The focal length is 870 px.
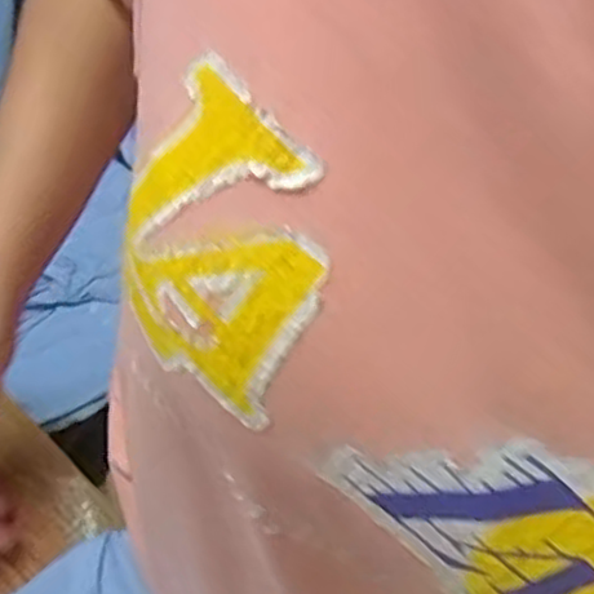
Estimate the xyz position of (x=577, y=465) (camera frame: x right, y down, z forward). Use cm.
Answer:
(4.7, 2.8, 15.4)

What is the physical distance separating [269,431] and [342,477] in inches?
0.71

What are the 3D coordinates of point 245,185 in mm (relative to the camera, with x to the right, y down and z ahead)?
(-10, -22, 173)

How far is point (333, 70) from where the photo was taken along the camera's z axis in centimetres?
16.2

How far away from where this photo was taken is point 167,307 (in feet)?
0.64

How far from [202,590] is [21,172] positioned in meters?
0.19

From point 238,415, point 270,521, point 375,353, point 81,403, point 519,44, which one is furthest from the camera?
point 81,403

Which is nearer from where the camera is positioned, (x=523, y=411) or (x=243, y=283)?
(x=523, y=411)

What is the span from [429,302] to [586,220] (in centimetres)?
3.0

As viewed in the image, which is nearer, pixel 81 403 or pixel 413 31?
pixel 413 31

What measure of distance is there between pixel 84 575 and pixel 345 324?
261mm

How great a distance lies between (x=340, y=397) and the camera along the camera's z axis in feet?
0.57

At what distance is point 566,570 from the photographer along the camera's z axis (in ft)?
0.52

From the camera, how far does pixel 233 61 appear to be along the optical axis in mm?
174

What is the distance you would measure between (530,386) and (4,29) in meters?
1.12

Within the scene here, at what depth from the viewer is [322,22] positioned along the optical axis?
0.16m

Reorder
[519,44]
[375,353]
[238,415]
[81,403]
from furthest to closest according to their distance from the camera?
[81,403] → [238,415] → [375,353] → [519,44]

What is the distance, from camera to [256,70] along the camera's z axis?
171mm

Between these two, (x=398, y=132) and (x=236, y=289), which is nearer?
(x=398, y=132)

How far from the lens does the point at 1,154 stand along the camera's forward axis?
0.36 meters

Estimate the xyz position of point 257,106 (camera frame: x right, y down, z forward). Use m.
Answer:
(-0.008, -0.037, 0.171)

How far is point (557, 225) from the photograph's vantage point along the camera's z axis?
145 mm

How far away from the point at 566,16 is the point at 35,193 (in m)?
0.28
